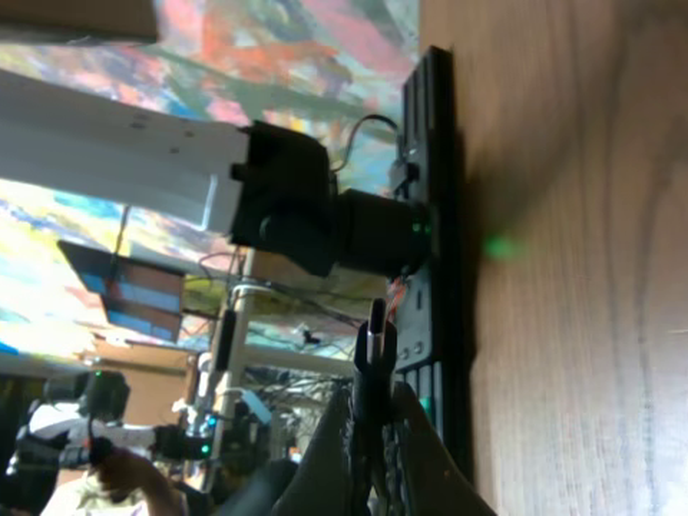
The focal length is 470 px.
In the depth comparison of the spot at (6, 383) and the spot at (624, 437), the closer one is the spot at (624, 437).
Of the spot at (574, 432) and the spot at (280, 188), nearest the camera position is the spot at (574, 432).
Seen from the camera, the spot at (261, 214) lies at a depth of 30.0 cm.
